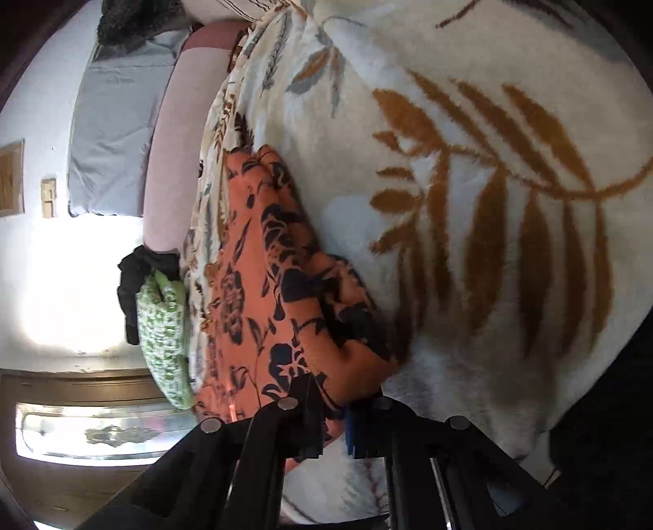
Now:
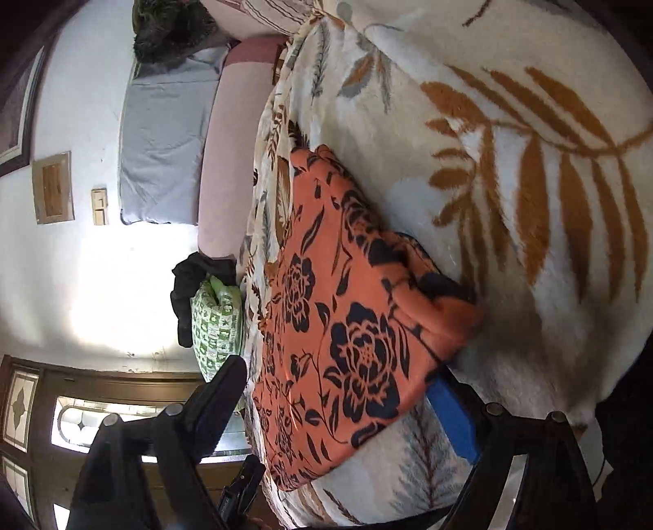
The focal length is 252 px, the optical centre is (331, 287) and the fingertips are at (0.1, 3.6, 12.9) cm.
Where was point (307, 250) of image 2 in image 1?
[238, 262]
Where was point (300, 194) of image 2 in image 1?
[235, 199]
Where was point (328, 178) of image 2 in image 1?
[258, 189]
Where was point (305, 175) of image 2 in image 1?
[240, 180]
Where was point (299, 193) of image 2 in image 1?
[234, 197]
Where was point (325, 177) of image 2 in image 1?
[257, 187]
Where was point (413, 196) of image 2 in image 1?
[351, 215]
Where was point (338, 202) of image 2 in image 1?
[260, 218]
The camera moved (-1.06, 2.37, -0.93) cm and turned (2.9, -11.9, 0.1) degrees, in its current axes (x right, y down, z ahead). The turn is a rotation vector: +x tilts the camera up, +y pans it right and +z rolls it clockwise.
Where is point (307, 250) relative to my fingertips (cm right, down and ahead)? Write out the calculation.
In image 1: (238, 262)
Lens distortion: small
With the camera's turn undone = (238, 262) rotated by (-2.9, 11.9, -0.1) degrees = (294, 276)
Parallax in y = 276 - 250 = 26 px
Pixels from centre = 276 - 287 = -11 px
Depth = (focal length · move down - pixels from centre · move ahead) / parallax = (252 · 2.37 - (-11) · (-0.93)) / 26 = (597.24 - 10.23) / 26 = 587.01 / 26 = 22.6 cm
Right of the camera = (x - centre x) · depth / focal length = (307 - 331) · 22.6 / 252 = -2.2 cm
Down from the camera = (y - centre y) · depth / focal length = (250 - 287) · 22.6 / 252 = -3.3 cm
Offset = (right, down, depth) - fingertips = (-2.2, -3.3, 22.6) - (0.1, 3.6, 12.9) = (-2.3, -6.9, 9.7) cm
If I closed now, would that point be between the fingertips? no
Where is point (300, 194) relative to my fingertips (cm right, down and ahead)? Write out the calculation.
In image 1: (235, 199)
Lens distortion: small
With the camera's turn undone = (235, 199) rotated by (-2.9, 11.9, -0.1) degrees = (292, 217)
Parallax in y = 217 - 194 = 23 px
Pixels from centre = 217 - 287 = -70 px
Depth = (focal length · move down - pixels from centre · move ahead) / parallax = (252 · 2.37 - (-70) · (-0.93)) / 23 = (597.24 - 65.1) / 23 = 532.14 / 23 = 23.1 cm
Right of the camera ≈ -2.9 cm
Down from the camera ≈ -9.1 cm
Offset = (right, down, depth) - fingertips = (-2.9, -9.1, 23.1) - (0.1, 3.6, 12.9) = (-3.0, -12.7, 10.2) cm
If I closed now, would that point be between the fingertips? no
